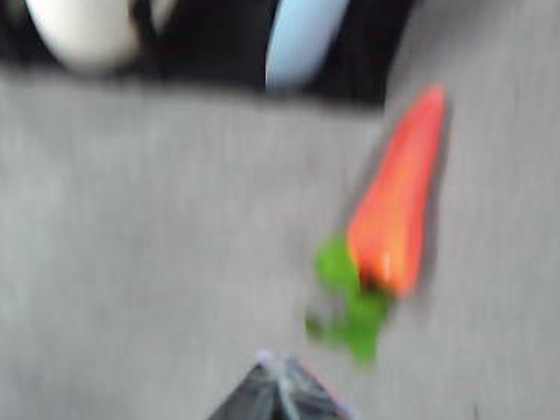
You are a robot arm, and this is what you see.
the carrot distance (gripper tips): 24 centimetres.
